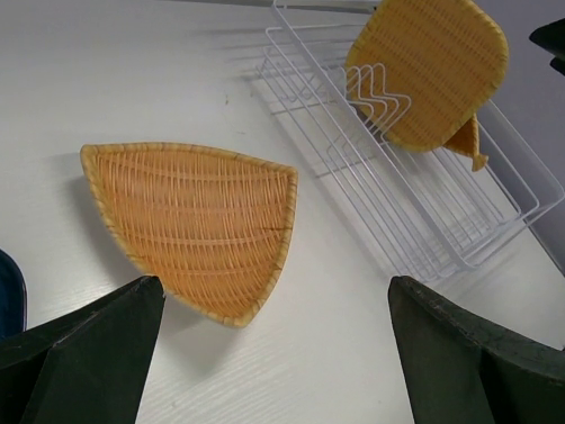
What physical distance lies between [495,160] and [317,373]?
614 millimetres

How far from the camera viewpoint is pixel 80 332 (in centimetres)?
9.3

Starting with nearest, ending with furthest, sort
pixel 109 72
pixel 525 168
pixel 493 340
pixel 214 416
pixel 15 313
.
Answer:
pixel 493 340 → pixel 15 313 → pixel 214 416 → pixel 109 72 → pixel 525 168

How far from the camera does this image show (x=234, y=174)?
465 millimetres

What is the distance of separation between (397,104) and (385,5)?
13.1cm

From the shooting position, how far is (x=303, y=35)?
0.74 meters

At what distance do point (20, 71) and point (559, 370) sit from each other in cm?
53.3

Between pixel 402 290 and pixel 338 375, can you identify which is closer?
pixel 402 290

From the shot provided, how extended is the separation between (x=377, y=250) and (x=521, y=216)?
1.083 ft

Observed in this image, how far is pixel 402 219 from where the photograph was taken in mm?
598

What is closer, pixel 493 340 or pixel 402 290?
pixel 493 340

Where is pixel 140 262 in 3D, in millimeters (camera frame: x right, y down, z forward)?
(-118, 42, 366)

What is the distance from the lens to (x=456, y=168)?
2.452 ft

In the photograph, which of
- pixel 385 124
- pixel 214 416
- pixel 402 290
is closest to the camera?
pixel 402 290

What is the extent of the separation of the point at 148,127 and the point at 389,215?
331 mm

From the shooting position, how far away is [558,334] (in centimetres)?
63.7

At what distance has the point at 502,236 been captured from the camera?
2.305 feet

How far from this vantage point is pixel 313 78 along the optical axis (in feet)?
2.27

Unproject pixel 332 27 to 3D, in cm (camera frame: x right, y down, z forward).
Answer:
(8.9, -32.5, 79.2)

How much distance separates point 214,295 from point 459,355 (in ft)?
1.03

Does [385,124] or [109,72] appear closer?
[109,72]

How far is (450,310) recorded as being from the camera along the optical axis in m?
0.10

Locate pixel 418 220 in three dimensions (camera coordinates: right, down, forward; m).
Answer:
(0.194, 0.013, 0.627)
